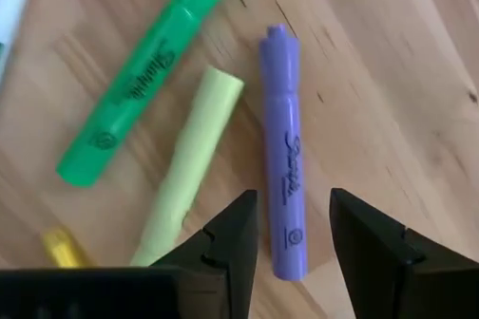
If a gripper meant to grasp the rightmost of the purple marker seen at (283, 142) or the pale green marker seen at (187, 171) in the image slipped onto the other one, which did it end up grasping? the pale green marker
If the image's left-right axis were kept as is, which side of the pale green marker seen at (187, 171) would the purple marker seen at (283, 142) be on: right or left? right
